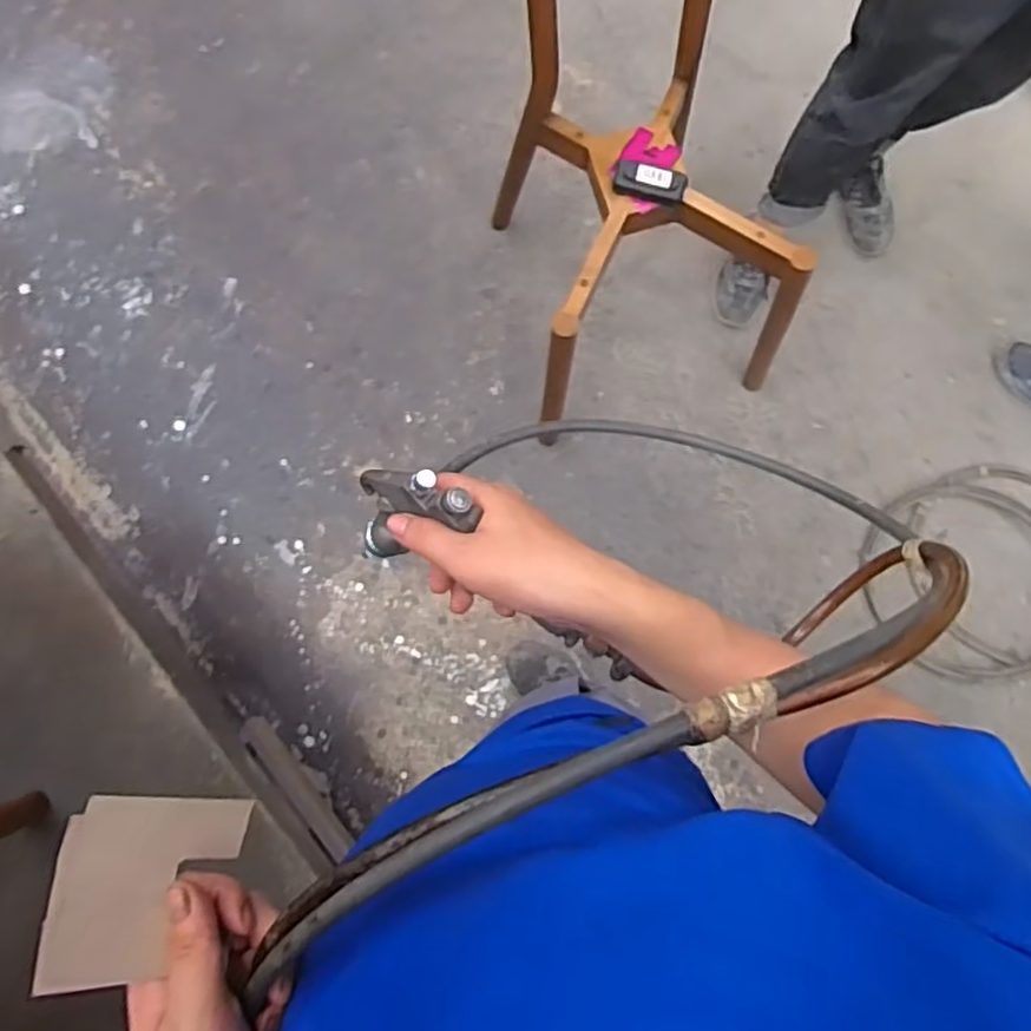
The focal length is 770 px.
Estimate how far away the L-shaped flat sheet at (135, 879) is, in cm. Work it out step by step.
Endpoints: (32, 996), (253, 802)
True span ≈ 14.3 cm
Apparent span = √((253 − 32)² + (996 − 802)²) = 294 px
Depth = focal length × true span / apparent span = 770 × 14.3 / 294 = 37.5 cm
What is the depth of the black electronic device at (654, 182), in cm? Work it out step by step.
Endpoints: (613, 174), (684, 191)
True span ≈ 11.1 cm
Apparent span = √((684 − 613)² + (191 − 174)²) = 73 px
Depth = focal length × true span / apparent span = 770 × 11.1 / 73 = 117.1 cm
